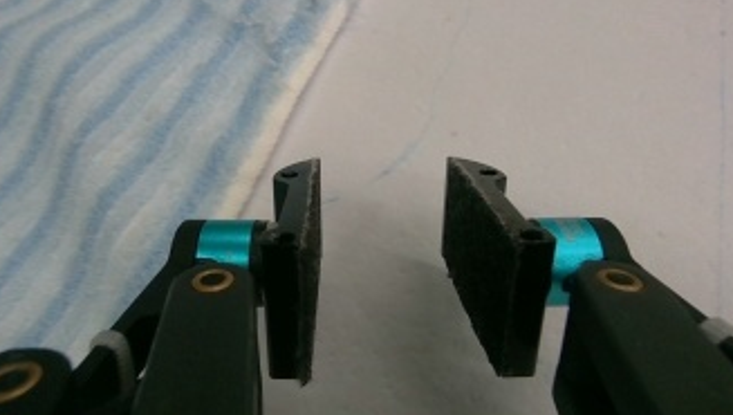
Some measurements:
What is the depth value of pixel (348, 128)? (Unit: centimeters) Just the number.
13.6

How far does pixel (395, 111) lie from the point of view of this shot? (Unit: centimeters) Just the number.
13.8

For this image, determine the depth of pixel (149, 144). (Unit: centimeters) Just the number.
13.6

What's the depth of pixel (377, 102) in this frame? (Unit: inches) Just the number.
5.5

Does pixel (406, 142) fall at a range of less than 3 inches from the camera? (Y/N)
N

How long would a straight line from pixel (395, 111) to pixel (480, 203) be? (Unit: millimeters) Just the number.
63

